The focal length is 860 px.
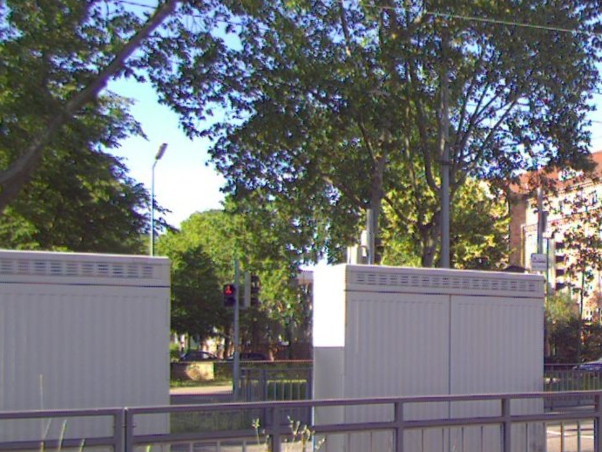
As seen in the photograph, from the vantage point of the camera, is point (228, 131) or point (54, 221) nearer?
point (228, 131)

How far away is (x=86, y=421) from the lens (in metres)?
4.41

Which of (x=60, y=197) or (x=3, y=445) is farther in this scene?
(x=60, y=197)

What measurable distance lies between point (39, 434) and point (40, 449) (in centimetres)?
7

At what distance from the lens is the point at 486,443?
5.13 m

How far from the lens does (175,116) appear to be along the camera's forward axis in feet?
74.5

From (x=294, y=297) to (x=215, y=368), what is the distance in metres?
24.6

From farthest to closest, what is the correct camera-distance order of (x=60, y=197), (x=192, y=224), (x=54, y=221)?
1. (x=192, y=224)
2. (x=60, y=197)
3. (x=54, y=221)

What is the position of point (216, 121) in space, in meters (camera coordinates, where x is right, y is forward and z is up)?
(-2.07, 23.66, 2.56)

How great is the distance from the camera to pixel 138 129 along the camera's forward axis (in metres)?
44.6

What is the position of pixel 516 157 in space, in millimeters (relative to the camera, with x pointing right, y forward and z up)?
(8160, 32231, 2571)

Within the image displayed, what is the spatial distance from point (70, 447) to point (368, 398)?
4.89ft

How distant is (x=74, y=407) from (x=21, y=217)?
120ft

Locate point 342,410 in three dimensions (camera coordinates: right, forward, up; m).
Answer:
(0.24, 4.86, -1.01)

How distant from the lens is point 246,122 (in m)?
20.7

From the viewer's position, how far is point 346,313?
490 cm

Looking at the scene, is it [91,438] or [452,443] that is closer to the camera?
[91,438]

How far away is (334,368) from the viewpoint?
15.9 ft

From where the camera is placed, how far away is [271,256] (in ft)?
229

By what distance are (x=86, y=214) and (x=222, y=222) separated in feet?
94.8

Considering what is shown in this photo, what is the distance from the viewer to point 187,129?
23.0 metres

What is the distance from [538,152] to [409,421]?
24699 millimetres

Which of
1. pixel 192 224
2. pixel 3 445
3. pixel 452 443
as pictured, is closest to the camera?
pixel 3 445
